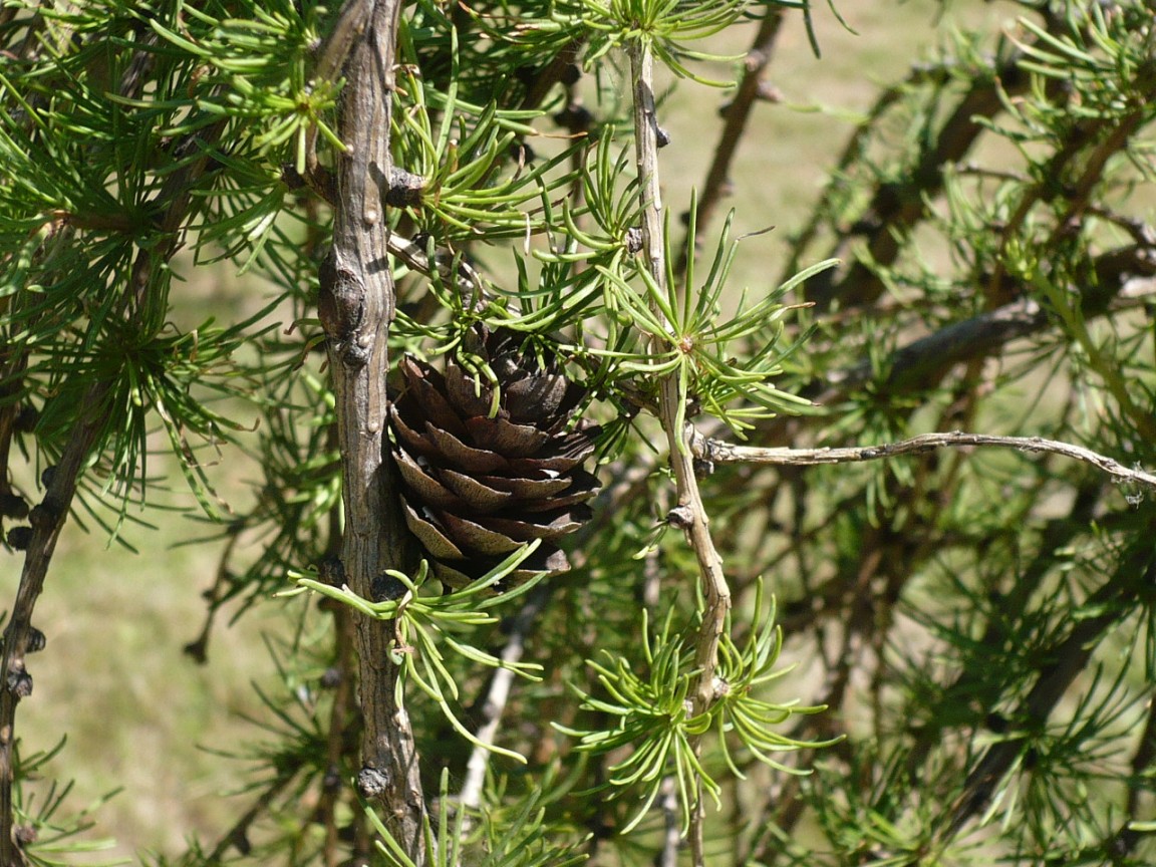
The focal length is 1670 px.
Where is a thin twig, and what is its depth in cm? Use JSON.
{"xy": [502, 692], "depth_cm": 23.5}
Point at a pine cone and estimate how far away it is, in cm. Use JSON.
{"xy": [492, 461], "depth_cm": 18.5}
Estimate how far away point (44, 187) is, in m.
0.19
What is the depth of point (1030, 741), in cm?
24.7
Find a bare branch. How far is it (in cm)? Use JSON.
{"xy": [737, 122], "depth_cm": 29.9}
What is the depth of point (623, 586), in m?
0.28
